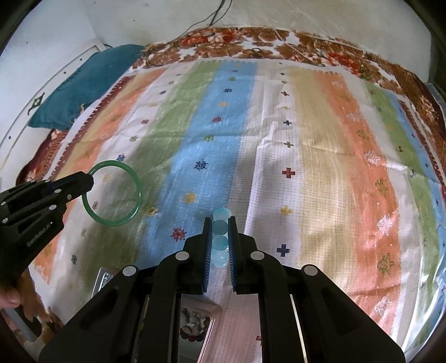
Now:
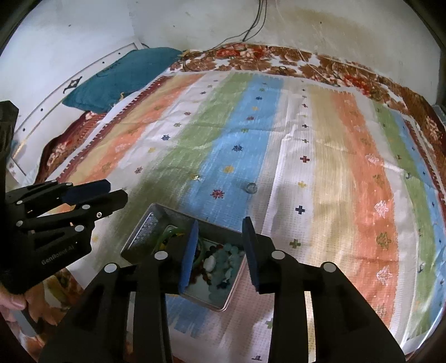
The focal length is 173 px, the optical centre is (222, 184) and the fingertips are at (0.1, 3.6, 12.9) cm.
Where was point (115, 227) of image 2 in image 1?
[83, 277]
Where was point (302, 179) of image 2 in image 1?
[285, 203]
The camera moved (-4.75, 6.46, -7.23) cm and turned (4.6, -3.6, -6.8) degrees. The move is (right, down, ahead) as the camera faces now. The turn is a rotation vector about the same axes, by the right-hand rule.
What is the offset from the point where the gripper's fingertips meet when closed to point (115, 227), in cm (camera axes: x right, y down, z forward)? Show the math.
In image 1: (83, 277)
Lens distortion: too large to triangulate
Estimated depth ≈ 26.5 cm
Right of the camera ≈ -19.6 cm
Down from the camera ≈ 8.0 cm
From the fingertips = (right, down, depth) − fingertips = (-19.6, 8.0, 26.5) − (0.1, 3.6, 12.9) = (-19.7, 4.4, 13.6) cm
Is that point where the fingertips would close? no
